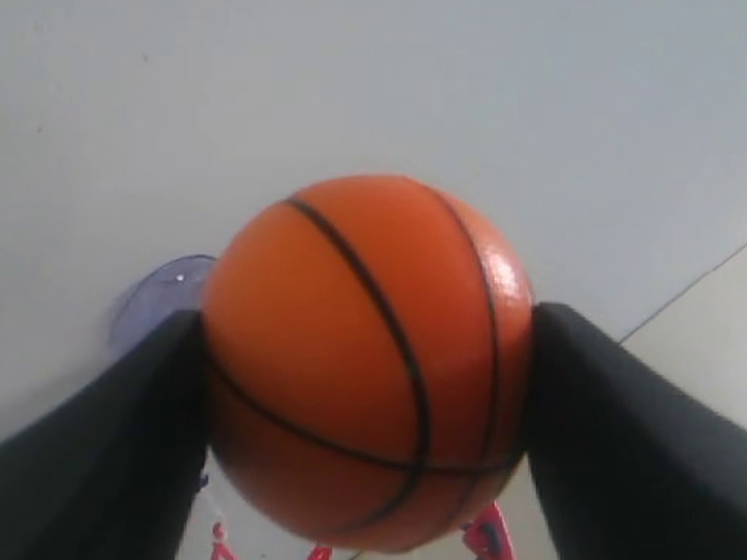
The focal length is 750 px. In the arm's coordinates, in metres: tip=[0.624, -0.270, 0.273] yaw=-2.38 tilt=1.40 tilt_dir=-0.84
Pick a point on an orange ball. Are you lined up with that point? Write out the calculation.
Orange ball: at (366, 358)
Going straight down, the gripper lands at: (378, 394)
Error right in the picture ≈ -0.005 m
Error up in the picture ≈ -0.009 m (measured parallel to the ground, though from here the point appears above the landing spot)
Picture right, in the arm's axes = (cos(yaw), sin(yaw)) = (cos(-2.38), sin(-2.38)) = (-0.724, -0.690)
Picture up, in the arm's axes = (-sin(yaw), cos(yaw)) = (0.690, -0.724)
Move = error right × picture right + error up × picture up = -0.005 × (-0.724, -0.690) + (-0.009) × (0.690, -0.724) = (-0.003, 0.010) m
Goal = tip + move = (0.624, -0.270) + (-0.003, 0.010) = (0.621, -0.260) m
Length of the move = √((-0.003)² + 0.010²) = 0.010 m
Lined up (within 0.02 m)? 0.010 < 0.02, so yes
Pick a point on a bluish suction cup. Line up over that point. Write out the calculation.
Bluish suction cup: at (153, 306)
Going straight down, the gripper lands at: (378, 394)
Error right in the picture ≈ -0.051 m
Error up in the picture ≈ 0.077 m
Picture right, in the arm's axes = (cos(yaw), sin(yaw)) = (cos(-2.38), sin(-2.38)) = (-0.724, -0.690)
Picture up, in the arm's axes = (-sin(yaw), cos(yaw)) = (0.690, -0.724)
Move = error right × picture right + error up × picture up = -0.051 × (-0.724, -0.690) + 0.077 × (0.690, -0.724) = (0.090, -0.021) m
Goal = tip + move = (0.624, -0.270) + (0.090, -0.021) = (0.714, -0.291) m
Length of the move = √(0.090² + (-0.021)²) = 0.092 m
Lined up already (within 0.02 m)? 0.092 ≥ 0.02, so no
